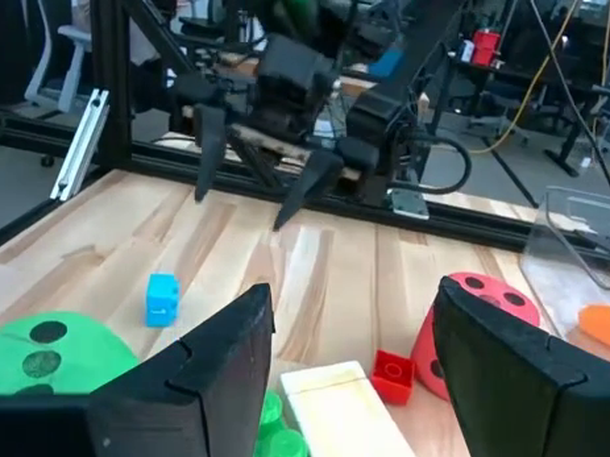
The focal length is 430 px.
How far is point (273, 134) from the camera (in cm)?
37.0
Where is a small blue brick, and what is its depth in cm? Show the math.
Position in the image: (161, 290)
Edges: (162, 274), (162, 325)
Size in pixels = 325 - 274 = 51 px
Actual size ≈ 4.3 cm
Distance = focal length · actual size / size in pixels = 430 · 4.3 / 51 = 36.3 cm
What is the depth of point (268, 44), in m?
0.324
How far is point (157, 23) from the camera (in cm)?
50.5
